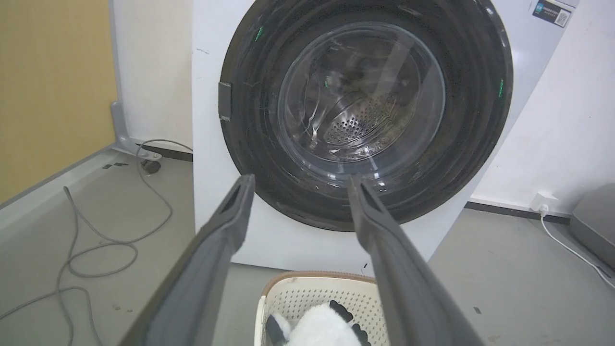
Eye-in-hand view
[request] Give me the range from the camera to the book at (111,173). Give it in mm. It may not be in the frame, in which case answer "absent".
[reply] absent
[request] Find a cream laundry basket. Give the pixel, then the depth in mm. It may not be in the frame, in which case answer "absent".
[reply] (308,292), 519mm
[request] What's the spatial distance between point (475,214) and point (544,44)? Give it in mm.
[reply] 987
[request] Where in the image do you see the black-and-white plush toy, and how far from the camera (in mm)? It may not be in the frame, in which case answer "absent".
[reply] (322,327), 438mm
